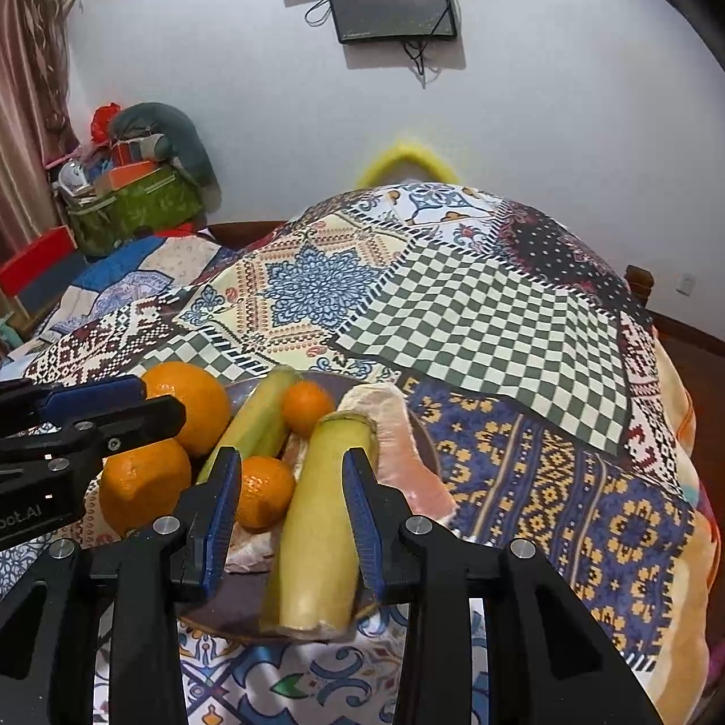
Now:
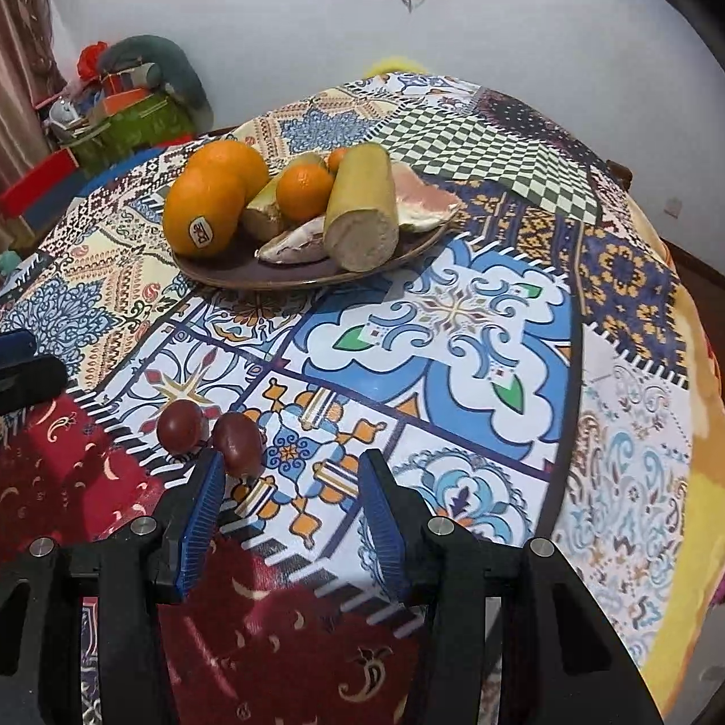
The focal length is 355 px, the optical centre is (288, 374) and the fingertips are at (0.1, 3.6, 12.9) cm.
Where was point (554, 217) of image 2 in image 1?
[573, 462]
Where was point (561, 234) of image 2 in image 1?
[574, 502]
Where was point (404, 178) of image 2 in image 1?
[396, 443]
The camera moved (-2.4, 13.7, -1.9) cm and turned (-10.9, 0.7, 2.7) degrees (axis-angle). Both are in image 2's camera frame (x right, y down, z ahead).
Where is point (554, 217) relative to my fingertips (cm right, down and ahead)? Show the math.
In image 1: (573, 462)
Lens distortion: too large to triangulate
Depth: about 18.5 cm
Right of the camera: about 19.5 cm
Down from the camera: about -11.5 cm
From the fingertips = (right, down, depth) - fingertips = (19.5, -11.5, 18.5) - (0.1, 3.6, 12.9) = (19.4, -15.1, 5.6) cm
Between the fingers? no
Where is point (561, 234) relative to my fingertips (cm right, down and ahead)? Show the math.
In image 1: (574, 502)
Lens distortion: too large to triangulate
Depth: about 18.0 cm
Right of the camera: about 19.3 cm
Down from the camera: about -9.9 cm
From the fingertips = (right, down, depth) - fingertips = (19.3, -9.9, 18.0) - (0.1, 3.6, 12.9) = (19.2, -13.5, 5.1) cm
Between the fingers? no
